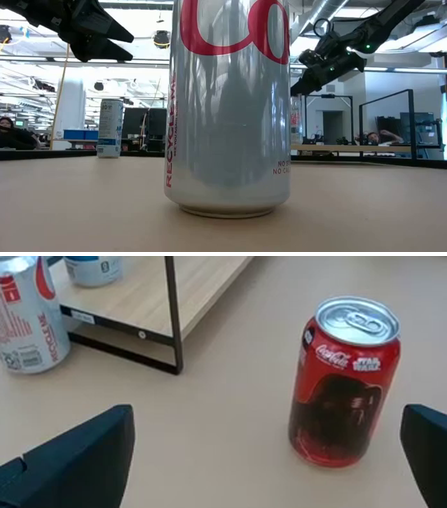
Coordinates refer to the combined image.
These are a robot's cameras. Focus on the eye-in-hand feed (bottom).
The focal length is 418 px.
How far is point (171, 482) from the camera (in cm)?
32.8
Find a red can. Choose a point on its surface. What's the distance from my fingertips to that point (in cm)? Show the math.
Where the fingertips would meet: pixel (268, 425), depth ≈ 11.0 cm
Red can: pixel (344, 383), depth ≈ 27.3 cm
Ahead = object depth − fingertip depth = 27.3 − 11.0 = 16.3 cm
Right of the fingertips ≈ 6.5 cm
Down from the fingertips ≈ 0.1 cm
Straight-line distance = √(ahead² + right² + down²) = √(16.3² + 6.5² + 0.1²) = 17.5 cm
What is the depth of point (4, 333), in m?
0.371
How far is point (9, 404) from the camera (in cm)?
38.6
